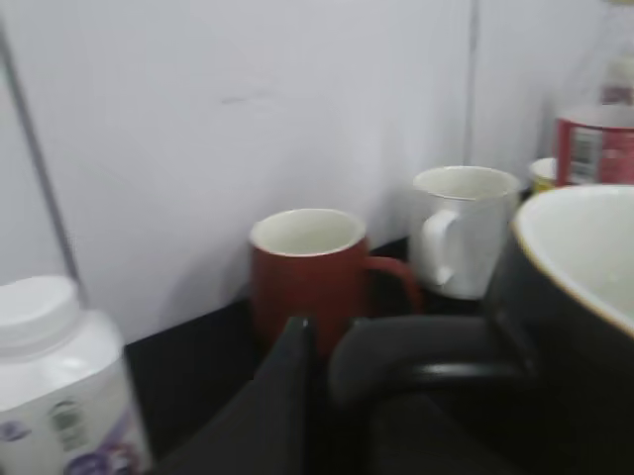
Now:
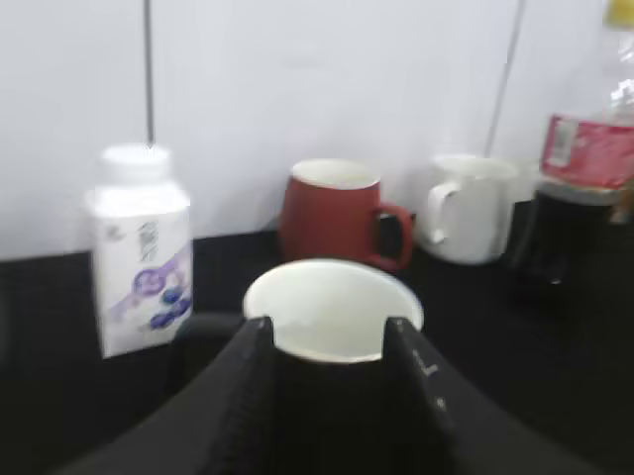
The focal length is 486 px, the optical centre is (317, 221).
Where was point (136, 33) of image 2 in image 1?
[14, 106]
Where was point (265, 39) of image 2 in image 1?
[189, 78]
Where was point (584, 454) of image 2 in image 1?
out of view
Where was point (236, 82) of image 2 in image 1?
[162, 139]
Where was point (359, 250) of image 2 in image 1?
[355, 319]
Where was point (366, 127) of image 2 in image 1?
[330, 155]
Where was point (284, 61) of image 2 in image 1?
[218, 101]
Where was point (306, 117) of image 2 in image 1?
[258, 160]
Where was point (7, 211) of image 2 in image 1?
out of view
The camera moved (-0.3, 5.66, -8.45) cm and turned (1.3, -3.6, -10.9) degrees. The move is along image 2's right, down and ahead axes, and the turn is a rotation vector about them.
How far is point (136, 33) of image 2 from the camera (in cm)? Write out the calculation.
In image 1: (14, 106)
Lens distortion: small
Without the rotation = (14, 106) rotated by (-1.3, 3.6, 10.9) degrees = (81, 71)
Shift in x = 81 - 136 = -55 px
Pixels from centre = 81 - 317 = -236 px
Depth = (focal length · move right - pixels from centre · move ahead) / shift = (486 · (-0.3) - (-236) · (-8.45)) / (-55) = (-145.8 - 1994.2) / (-55) = -2140 / (-55) = 38.9 cm
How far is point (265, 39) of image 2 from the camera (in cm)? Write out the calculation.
In image 1: (189, 78)
Lens distortion: small
Without the rotation = (189, 78) rotated by (-1.3, 3.6, 10.9) degrees = (249, 73)
Shift in y = 73 - 39 = 34 px
Pixels from centre = 73 - 221 = -148 px
Depth = (focal length · move down - pixels from centre · move ahead) / shift = (486 · 5.66 - (-148) · (-8.45)) / 34 = (2750.76 - 1250.6) / 34 = 1500.16 / 34 = 44.1 cm
